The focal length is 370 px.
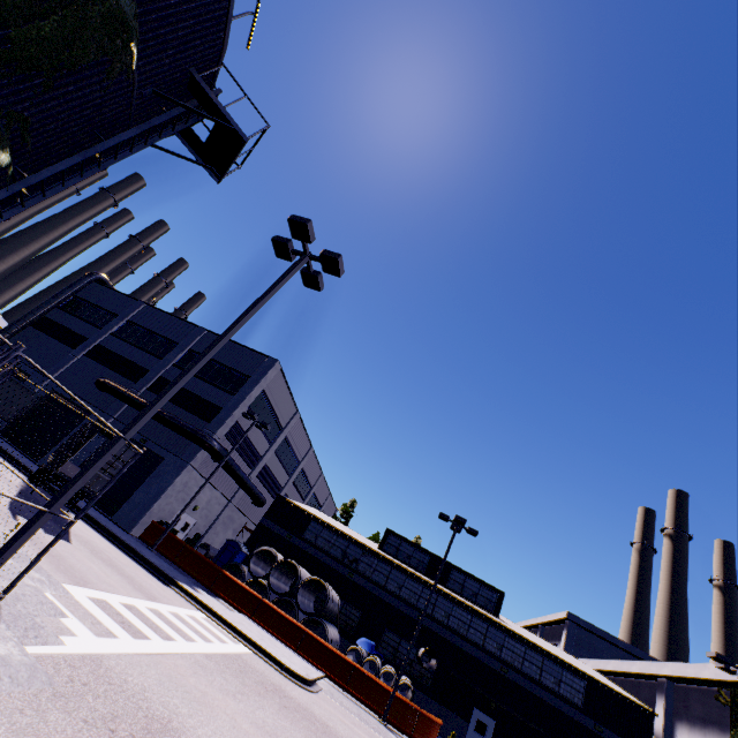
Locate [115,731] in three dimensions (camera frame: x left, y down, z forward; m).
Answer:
(3.64, 5.22, 5.31)

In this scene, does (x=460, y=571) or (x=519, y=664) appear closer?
(x=519, y=664)

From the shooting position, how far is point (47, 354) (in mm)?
32219

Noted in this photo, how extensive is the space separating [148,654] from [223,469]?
21.7m

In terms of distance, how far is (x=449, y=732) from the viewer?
977 inches

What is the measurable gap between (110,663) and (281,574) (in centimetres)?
1987

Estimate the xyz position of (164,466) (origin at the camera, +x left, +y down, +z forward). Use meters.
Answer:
(14.01, 6.67, 25.27)

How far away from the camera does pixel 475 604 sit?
98.3 ft

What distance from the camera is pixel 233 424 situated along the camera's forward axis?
92.7 ft

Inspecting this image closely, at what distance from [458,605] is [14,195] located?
32.4 metres

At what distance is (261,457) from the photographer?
111ft

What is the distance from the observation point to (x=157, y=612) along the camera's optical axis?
1184 centimetres

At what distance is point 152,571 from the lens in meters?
17.0

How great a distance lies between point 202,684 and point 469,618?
24078mm

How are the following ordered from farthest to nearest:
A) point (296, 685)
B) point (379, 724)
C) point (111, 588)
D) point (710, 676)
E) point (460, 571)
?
point (460, 571) > point (710, 676) > point (379, 724) > point (296, 685) > point (111, 588)

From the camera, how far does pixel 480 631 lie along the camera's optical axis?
26.6 meters

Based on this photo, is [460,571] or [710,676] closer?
[710,676]

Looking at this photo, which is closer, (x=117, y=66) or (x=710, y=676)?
(x=117, y=66)

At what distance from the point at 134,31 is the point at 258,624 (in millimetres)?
24026

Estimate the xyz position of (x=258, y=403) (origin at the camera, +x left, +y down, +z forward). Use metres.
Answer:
(9.10, 2.81, 30.48)

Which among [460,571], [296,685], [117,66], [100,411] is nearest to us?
[117,66]

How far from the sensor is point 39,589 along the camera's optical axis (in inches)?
304

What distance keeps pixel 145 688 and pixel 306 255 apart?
10.6 m
